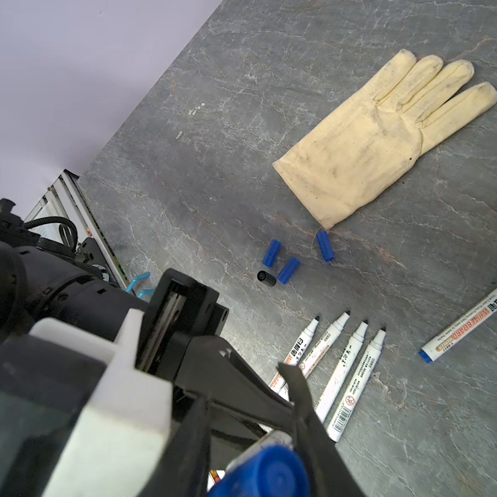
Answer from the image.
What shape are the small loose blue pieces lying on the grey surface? Short cylinders
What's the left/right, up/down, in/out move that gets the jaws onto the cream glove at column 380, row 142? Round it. right 17 centimeters; up 3 centimeters; forward 31 centimeters
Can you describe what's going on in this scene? A robot's dark gripper reaches over a grey, stone-patterned surface with a blue-capped item between its fingers. Several white markers lie on the surface, four of them uncapped, with loose blue and black caps nearby. A cream work glove rests flat toward the upper right, and a pale wall or panel fills the upper left corner.
